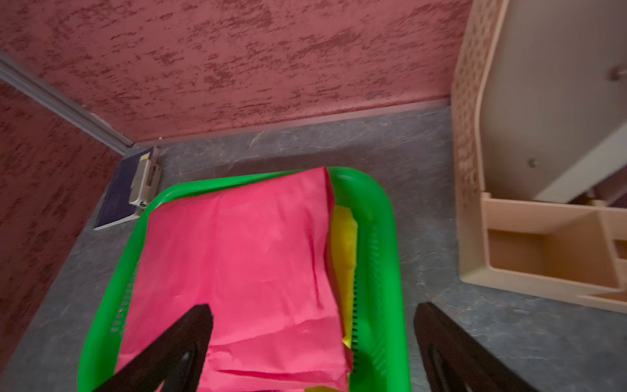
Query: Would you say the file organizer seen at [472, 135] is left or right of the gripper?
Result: right
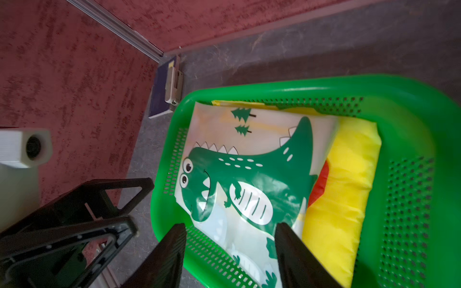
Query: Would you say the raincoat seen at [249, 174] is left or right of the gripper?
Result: right
